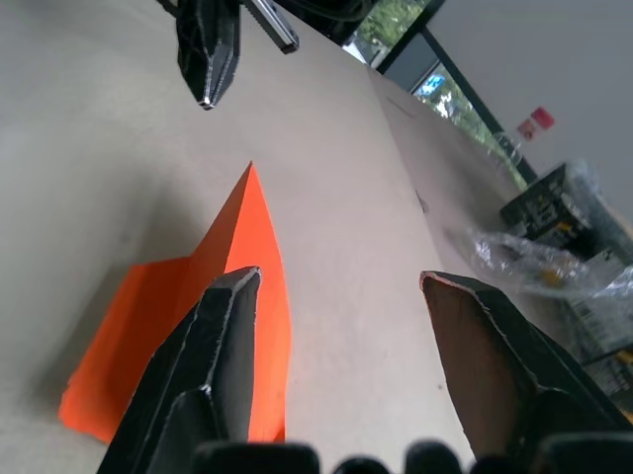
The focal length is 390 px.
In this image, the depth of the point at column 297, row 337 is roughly 22.6 centimeters.
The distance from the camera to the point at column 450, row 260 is 40.8 centimeters.
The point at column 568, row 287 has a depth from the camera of 39.7 centimeters.
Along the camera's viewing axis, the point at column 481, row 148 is 79.3 centimeters out.
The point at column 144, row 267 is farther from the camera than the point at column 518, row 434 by 12.1 centimeters.
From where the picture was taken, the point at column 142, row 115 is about 26.5 centimeters away.
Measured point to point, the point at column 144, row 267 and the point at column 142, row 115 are 13.1 centimeters apart.
